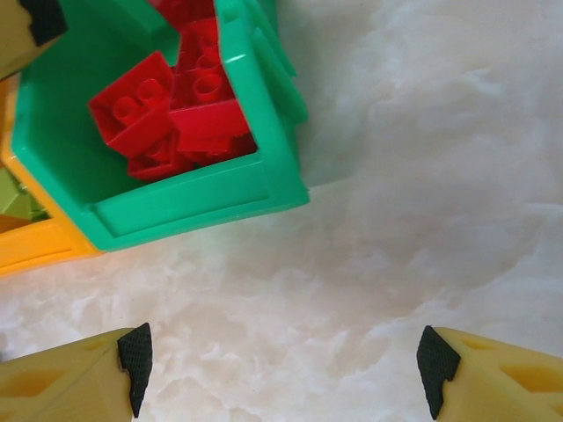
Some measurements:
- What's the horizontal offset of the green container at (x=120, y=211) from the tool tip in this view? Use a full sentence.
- To line the gripper up with the green container at (x=120, y=211), it needs to move 8.0 centimeters to the left.
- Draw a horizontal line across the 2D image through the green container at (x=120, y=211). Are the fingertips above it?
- No.
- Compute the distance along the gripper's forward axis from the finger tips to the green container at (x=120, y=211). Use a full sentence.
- Projected onto the approach axis, the distance from the fingertips to the green container at (x=120, y=211) comes to 8.6 centimeters.
